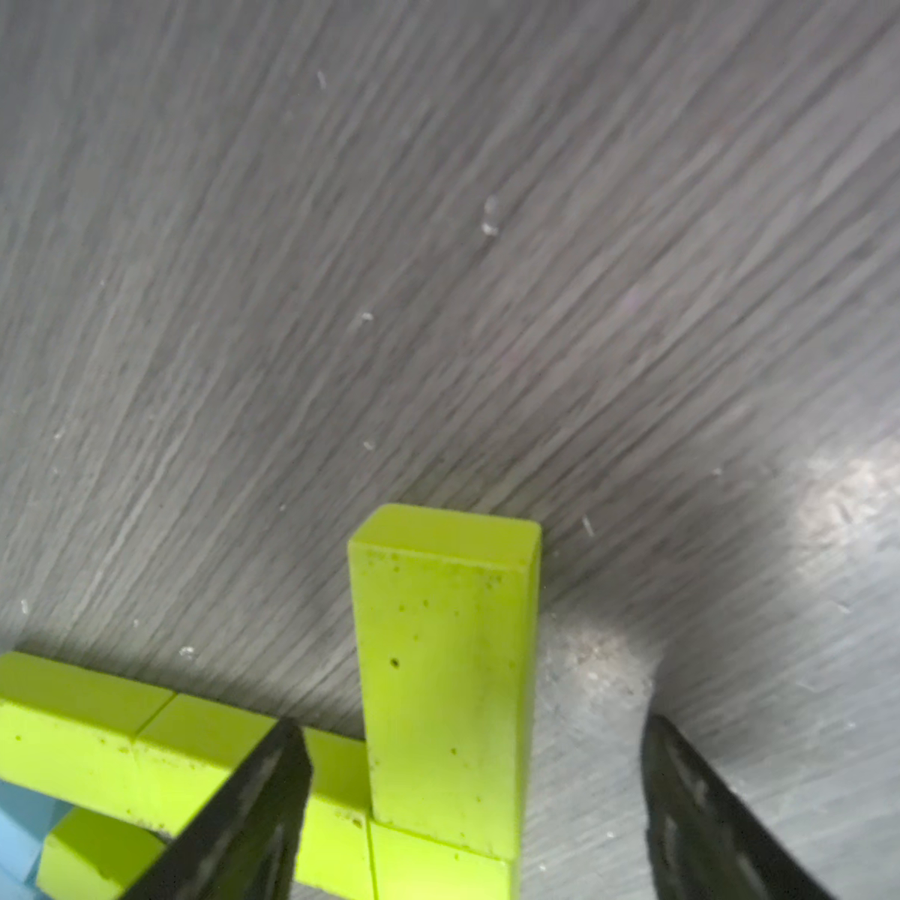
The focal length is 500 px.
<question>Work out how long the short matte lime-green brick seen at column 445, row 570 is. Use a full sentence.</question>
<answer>At full length, the short matte lime-green brick seen at column 445, row 570 measures close to 6.1 centimeters.</answer>
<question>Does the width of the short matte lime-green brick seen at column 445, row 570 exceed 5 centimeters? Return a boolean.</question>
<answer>False</answer>
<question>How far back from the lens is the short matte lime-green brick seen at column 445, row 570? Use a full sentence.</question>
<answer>The distance from the camera to the short matte lime-green brick seen at column 445, row 570 is 7.5 centimeters.</answer>
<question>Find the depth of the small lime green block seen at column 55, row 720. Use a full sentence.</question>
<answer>In this image, the depth of the small lime green block seen at column 55, row 720 is roughly 12.5 centimeters.</answer>
